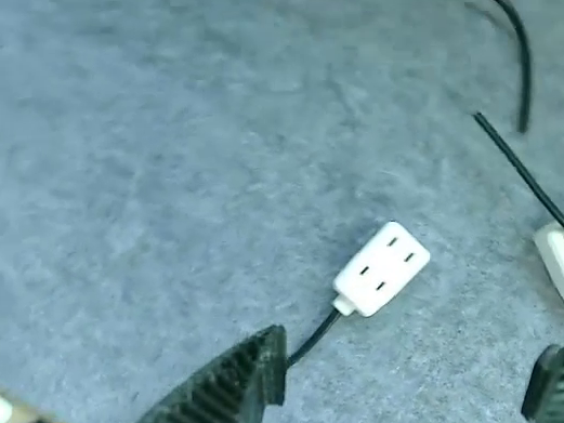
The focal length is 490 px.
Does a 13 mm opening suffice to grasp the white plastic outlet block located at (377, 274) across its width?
No
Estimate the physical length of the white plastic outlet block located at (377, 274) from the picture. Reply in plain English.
The maximum extent of the white plastic outlet block located at (377, 274) is roughly 57 mm.
